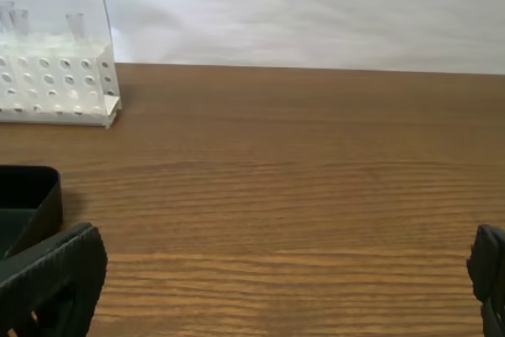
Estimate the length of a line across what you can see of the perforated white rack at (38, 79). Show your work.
Real size ~ 9.6 cm
Edges: (17, 121), (19, 41)
Size in pixels = sqrt((19 - 17)**2 + (121 - 41)**2) = 80 px
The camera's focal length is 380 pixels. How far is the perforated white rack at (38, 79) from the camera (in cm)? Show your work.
Depth = focal length * real size / size in pixels = 380 * 9.6 / 80 = 45.6 cm
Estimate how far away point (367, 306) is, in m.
0.278
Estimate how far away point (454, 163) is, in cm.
44.0
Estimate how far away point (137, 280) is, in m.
0.283
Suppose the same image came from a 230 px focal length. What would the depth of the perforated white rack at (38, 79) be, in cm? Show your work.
Depth = focal length * real size / size in pixels = 230 * 9.6 / 80 = 27.6 cm
